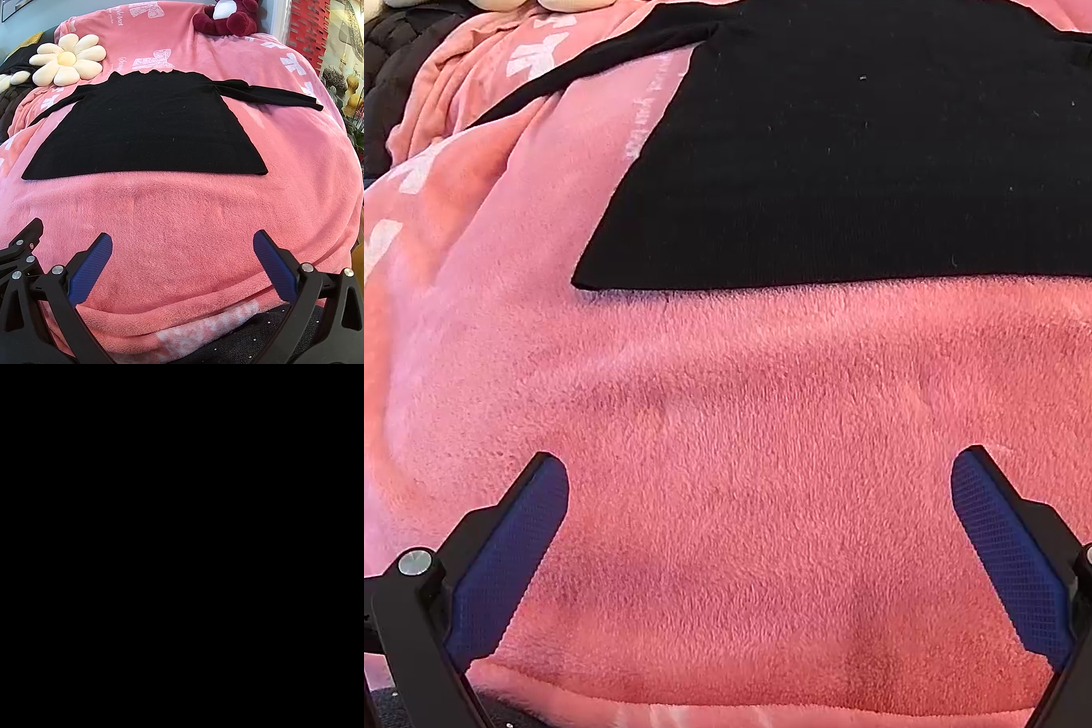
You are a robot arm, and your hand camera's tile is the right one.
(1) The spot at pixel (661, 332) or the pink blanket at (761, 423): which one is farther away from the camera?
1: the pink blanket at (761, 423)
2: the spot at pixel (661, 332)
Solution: 2
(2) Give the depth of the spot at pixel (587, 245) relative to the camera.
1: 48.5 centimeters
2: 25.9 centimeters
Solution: 2
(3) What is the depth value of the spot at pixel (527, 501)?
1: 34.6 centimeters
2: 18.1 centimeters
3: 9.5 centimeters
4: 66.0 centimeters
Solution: 3
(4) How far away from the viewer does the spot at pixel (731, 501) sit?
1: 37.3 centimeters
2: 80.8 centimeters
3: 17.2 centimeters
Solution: 3
